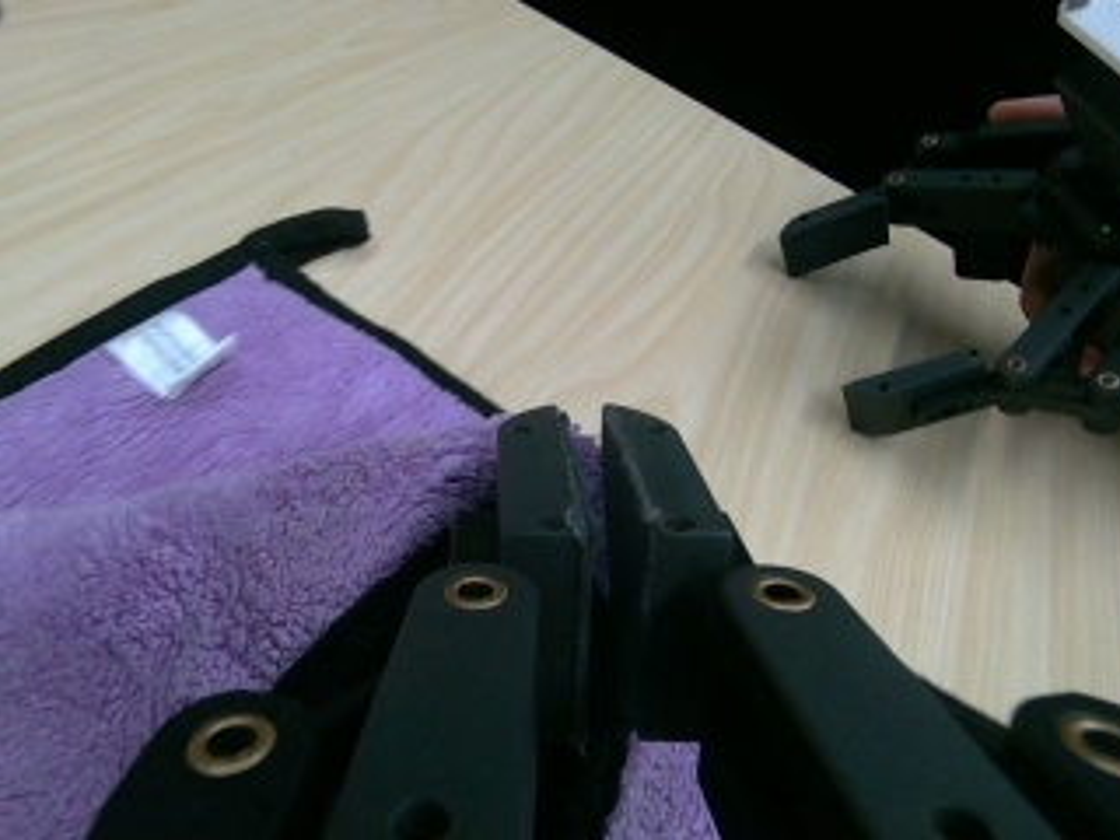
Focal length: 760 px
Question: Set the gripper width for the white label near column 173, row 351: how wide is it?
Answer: 0.02 meters

